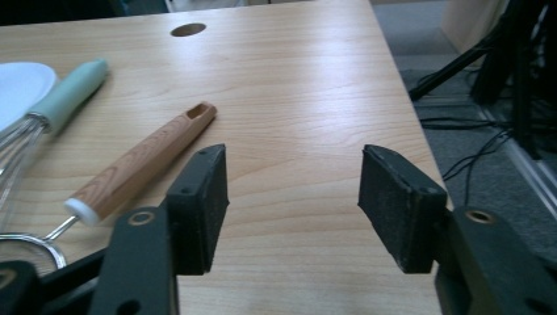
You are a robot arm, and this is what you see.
[request] How far away does the point at [91, 204] sit from the point where this was shot?
[reply] Approximately 5.9 inches.
[request] I'd like the distance from the camera to the point at [97, 50].
[reply] Approximately 14.9 inches.
[request] From where this photo was taken, how far away is the point at [196, 162]?
[reply] Approximately 3.5 inches.
[request] which one is more distant the point at [516, 78] or the point at [237, 193]
[reply] The point at [516, 78].
